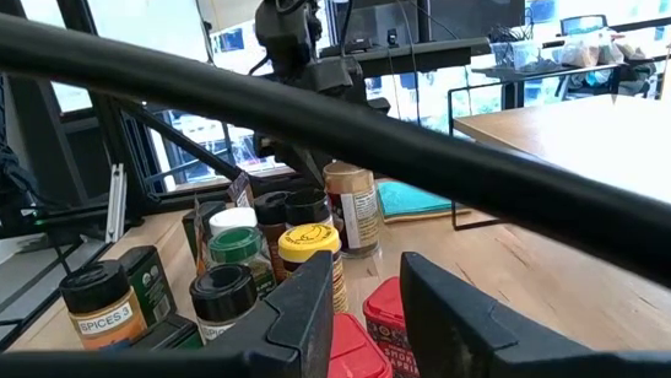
Q1. Which is the far one, the point at column 263, row 325 or the point at column 510, row 6?
A1. the point at column 510, row 6

Q2. Range to the point at column 260, row 26? Round it.
A2. 46 cm

Q3. Estimate the camera's range to the point at column 205, row 168. Round it.
A3. 85 cm

Q4. Which has more distance from the camera: the point at column 514, row 60 or the point at column 315, row 357?
A4. the point at column 514, row 60

Q5. What is the depth value of the point at column 474, row 308? Round it.
A5. 7 cm

